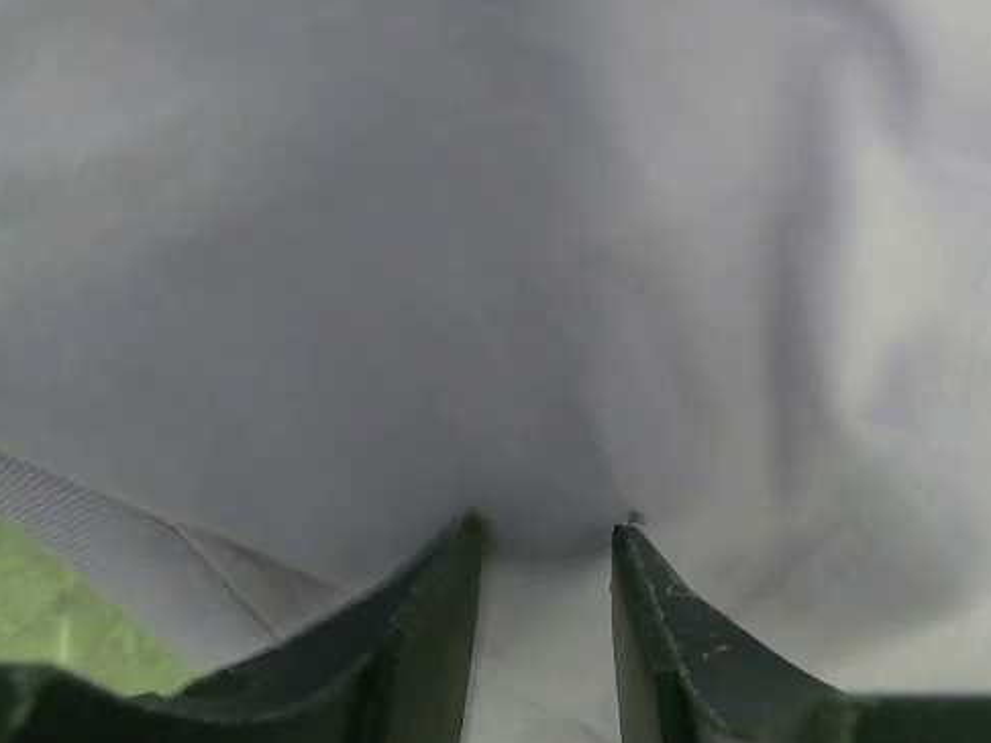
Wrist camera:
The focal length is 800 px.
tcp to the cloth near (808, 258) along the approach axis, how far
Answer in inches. 1.5
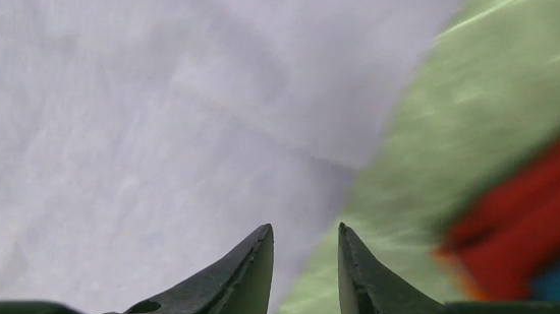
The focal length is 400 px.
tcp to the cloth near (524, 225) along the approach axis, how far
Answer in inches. 1.2
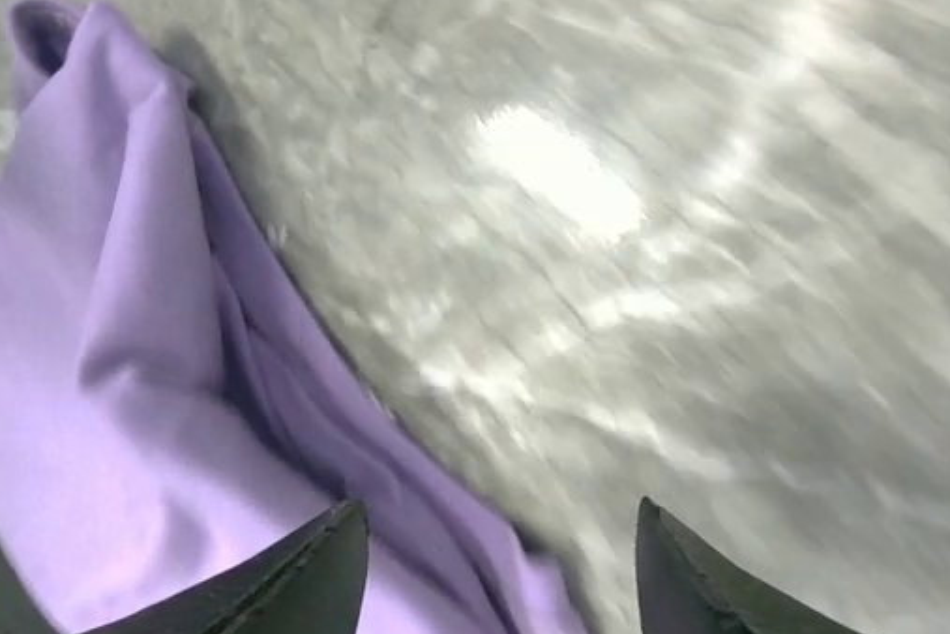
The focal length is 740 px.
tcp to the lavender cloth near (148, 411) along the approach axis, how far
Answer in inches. 1.7
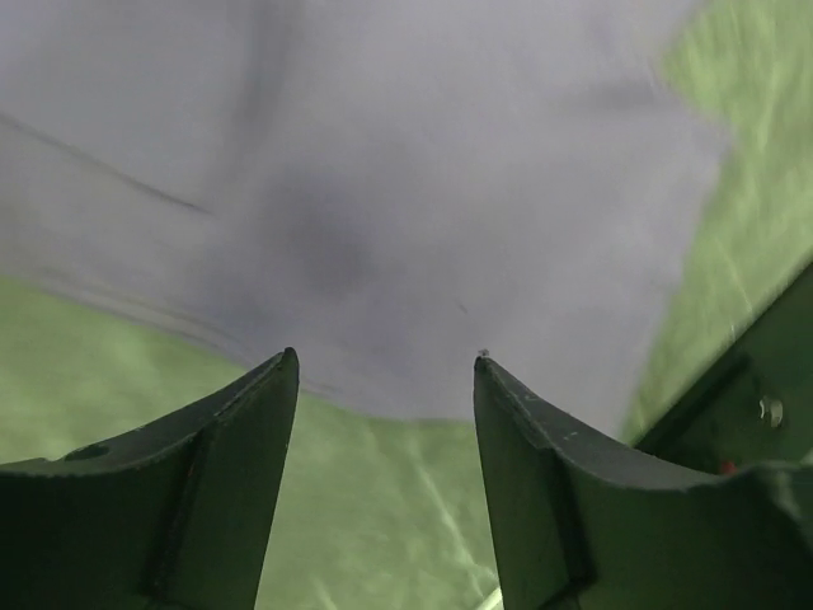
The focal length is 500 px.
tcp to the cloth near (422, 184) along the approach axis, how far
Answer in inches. 4.3
